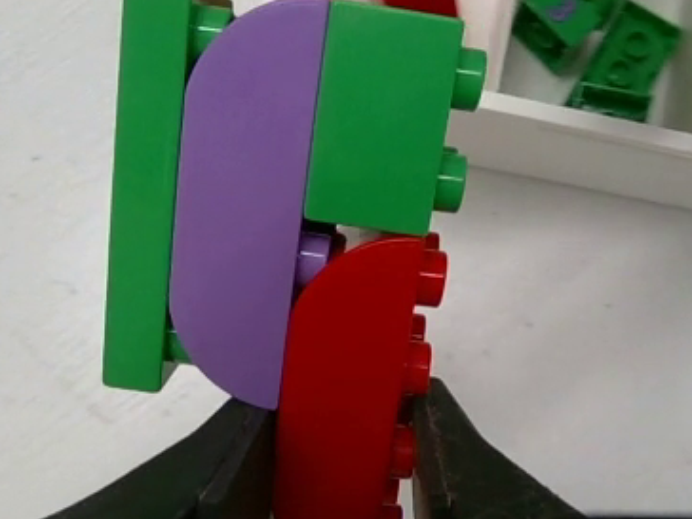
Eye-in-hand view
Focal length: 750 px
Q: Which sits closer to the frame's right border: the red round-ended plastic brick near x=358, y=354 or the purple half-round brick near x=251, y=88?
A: The red round-ended plastic brick
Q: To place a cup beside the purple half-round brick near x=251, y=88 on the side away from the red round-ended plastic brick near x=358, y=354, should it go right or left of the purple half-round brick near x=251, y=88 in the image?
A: Left
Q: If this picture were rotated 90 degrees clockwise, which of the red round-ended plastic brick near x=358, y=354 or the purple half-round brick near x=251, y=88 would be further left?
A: The red round-ended plastic brick
